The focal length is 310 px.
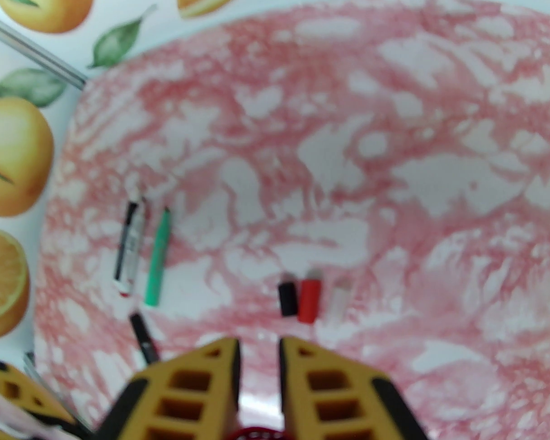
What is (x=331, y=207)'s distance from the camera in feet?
0.884

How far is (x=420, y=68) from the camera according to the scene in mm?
257

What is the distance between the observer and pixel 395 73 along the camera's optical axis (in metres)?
0.268

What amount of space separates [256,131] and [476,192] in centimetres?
23.3

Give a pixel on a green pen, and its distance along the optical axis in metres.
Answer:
(158, 261), 0.322 metres

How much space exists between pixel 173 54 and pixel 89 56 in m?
0.290

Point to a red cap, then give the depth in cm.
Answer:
(309, 301), 24.6 cm

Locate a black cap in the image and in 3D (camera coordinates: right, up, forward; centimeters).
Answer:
(288, 297), at (1.2, -6.6, 25.6)

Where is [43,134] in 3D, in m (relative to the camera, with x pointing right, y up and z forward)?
(-0.553, 0.196, 0.534)

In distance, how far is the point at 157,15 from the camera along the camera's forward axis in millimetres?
403

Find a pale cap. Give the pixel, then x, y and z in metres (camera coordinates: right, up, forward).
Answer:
(340,301), at (0.054, -0.068, 0.241)

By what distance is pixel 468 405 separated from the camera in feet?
0.582

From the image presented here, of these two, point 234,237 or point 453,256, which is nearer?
point 453,256

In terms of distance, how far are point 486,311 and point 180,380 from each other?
0.242 meters

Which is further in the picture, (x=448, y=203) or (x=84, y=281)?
(x=84, y=281)

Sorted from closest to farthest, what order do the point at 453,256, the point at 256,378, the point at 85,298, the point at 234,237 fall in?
the point at 453,256 < the point at 256,378 < the point at 234,237 < the point at 85,298

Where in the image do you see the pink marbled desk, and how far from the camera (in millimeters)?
(397, 120), 259 millimeters

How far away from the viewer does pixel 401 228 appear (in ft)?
0.790

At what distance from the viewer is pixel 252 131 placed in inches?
12.61

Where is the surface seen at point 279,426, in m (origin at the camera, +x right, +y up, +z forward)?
(0.007, -0.203, 0.241)

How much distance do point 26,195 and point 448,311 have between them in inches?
31.13

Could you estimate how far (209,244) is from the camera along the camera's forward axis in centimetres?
31.2
